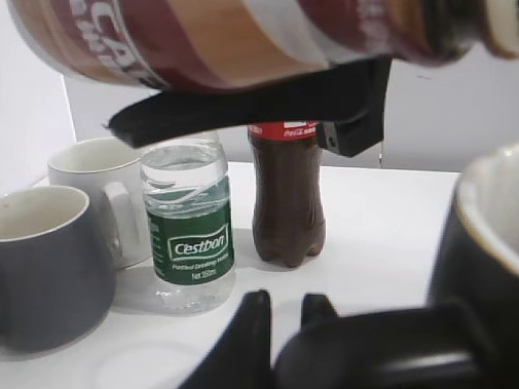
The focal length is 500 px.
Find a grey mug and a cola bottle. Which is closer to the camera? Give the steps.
Grey mug: at (27, 272), depth ≈ 30.9 cm
Cola bottle: at (287, 195), depth ≈ 39.6 cm
Depths: 30.9 < 39.6
Closer: grey mug
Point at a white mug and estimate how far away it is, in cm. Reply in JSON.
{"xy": [99, 191], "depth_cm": 38.7}
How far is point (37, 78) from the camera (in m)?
0.598
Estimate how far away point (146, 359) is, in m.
0.325
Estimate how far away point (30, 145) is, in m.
0.587
